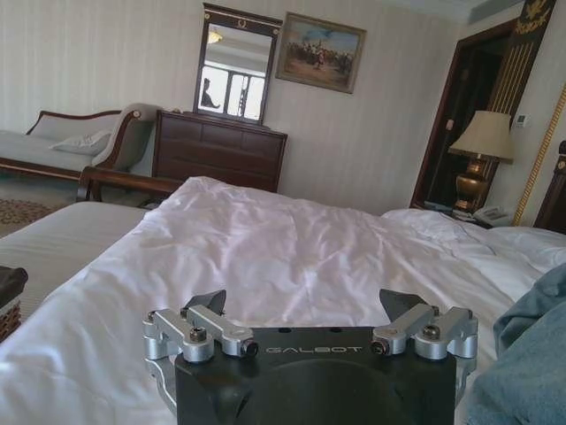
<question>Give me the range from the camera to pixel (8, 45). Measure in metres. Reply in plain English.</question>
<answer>The camera is 3.05 metres from pixel (8, 45).</answer>
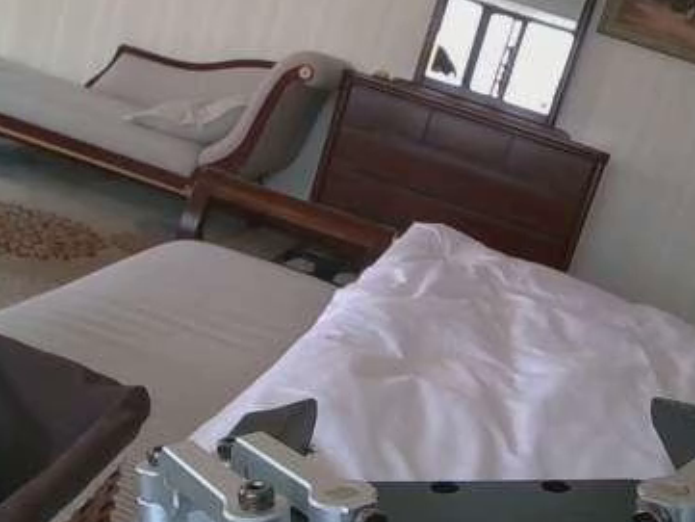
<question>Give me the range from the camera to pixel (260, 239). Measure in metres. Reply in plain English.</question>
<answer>The camera is 3.27 metres from pixel (260, 239).</answer>
